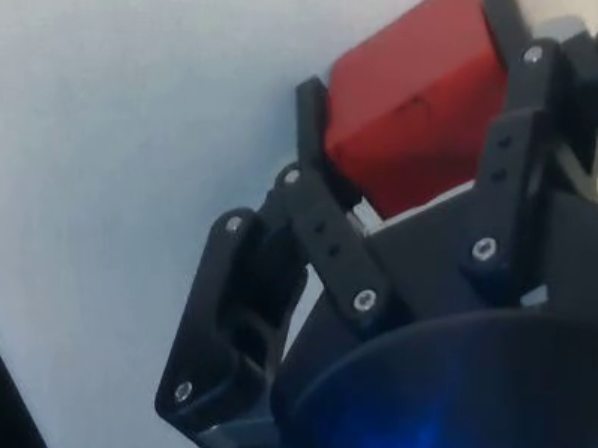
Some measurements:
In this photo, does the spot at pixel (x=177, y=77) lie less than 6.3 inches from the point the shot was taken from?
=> no
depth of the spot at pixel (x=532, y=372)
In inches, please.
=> approximately 4.6 inches
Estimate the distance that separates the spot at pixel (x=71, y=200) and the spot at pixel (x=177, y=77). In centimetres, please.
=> approximately 6.3 centimetres
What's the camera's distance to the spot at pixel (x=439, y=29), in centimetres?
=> approximately 23.4 centimetres
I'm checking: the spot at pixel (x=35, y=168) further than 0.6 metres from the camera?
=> no
